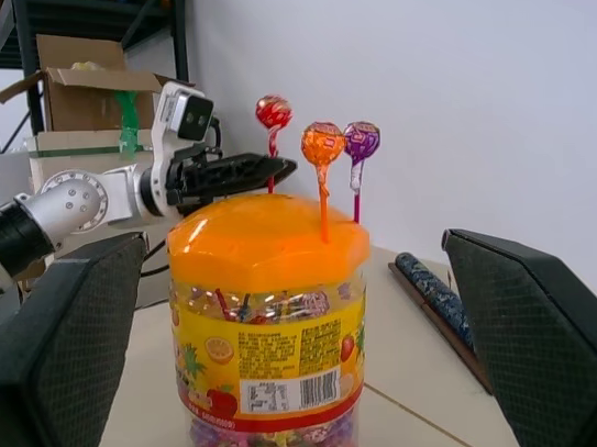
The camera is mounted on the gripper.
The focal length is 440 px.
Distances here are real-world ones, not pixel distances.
What's the spatial distance between the spot at pixel (353, 359) and the spot at pixel (109, 151)? Reply in plain English.
=> The actual distance between the spot at pixel (353, 359) and the spot at pixel (109, 151) is close to 972 millimeters.
What's the spatial distance between the spot at pixel (239, 157) and the spot at pixel (250, 239)? Reply in plain English.
=> The actual distance between the spot at pixel (239, 157) and the spot at pixel (250, 239) is close to 116 millimeters.
What's the spatial distance between the spot at pixel (29, 308) and the spot at pixel (77, 323)? Reply in plain English.
=> The actual distance between the spot at pixel (29, 308) and the spot at pixel (77, 323) is close to 7 millimeters.
